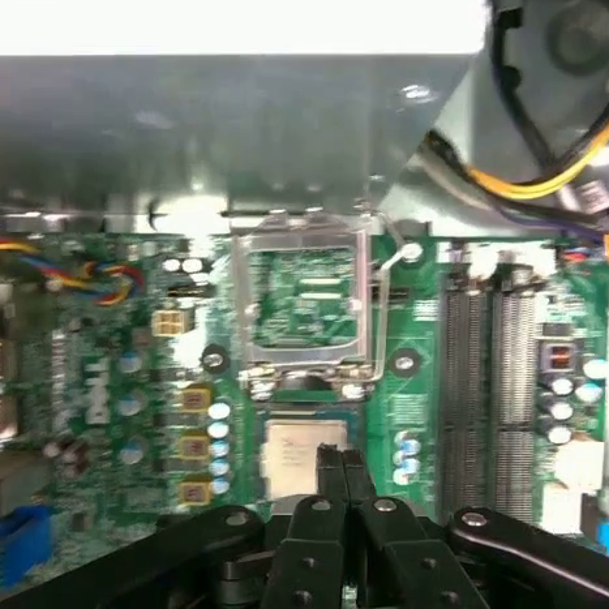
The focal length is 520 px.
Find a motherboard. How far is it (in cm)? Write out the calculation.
Pixel: (441, 355)
Edges: (14, 410), (604, 388)
Span in the image = √((604 − 14)² + (410 − 388)²) = 590 px
Physical span ≈ 23.3 cm
Depth = focal length × physical span / span in the image = 520 × 23.3 / 590 = 20.5 cm
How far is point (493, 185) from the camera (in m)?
0.179
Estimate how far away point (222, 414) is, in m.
0.199
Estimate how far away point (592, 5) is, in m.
0.205
